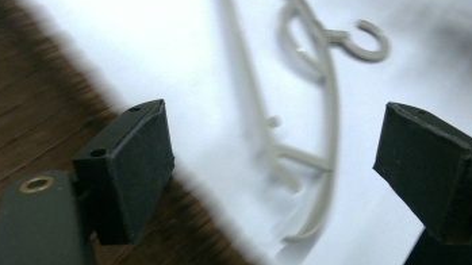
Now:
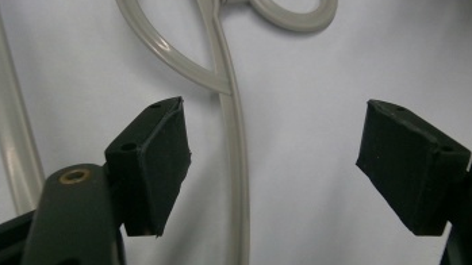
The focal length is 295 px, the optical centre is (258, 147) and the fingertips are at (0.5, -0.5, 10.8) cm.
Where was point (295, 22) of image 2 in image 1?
[366, 54]
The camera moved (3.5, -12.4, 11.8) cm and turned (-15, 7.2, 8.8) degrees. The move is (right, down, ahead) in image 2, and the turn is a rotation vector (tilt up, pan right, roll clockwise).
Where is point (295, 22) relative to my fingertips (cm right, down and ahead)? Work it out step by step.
In image 1: (366, 54)
Lens distortion: small
Without the rotation = (366, 54) rotated by (15, -7.2, -8.8) degrees = (314, -50)
Parallax in y = -50 − 22 = -72 px
Pixels from centre = -50 − 147 = -197 px
Depth = (focal length × move down − pixels from centre × move ahead) / parallax = (295 × (-12.4) − (-197) × 11.8) / (-72) = (-3658 − (-2324.6)) / (-72) = -1333.4 / (-72) = 18.5 cm
Right of the camera = (x − centre x) × depth / focal length = (295 − 258) × 18.5 / 295 = 2.3 cm
Down from the camera = (y − centre y) × depth / focal length = (22 − 147) × 18.5 / 295 = -7.8 cm
From the fingertips = (right, down, depth) − fingertips = (2.3, -7.8, 18.5) − (0.5, -0.5, 10.8) = (1.8, -7.3, 7.7) cm
Between the fingers? no
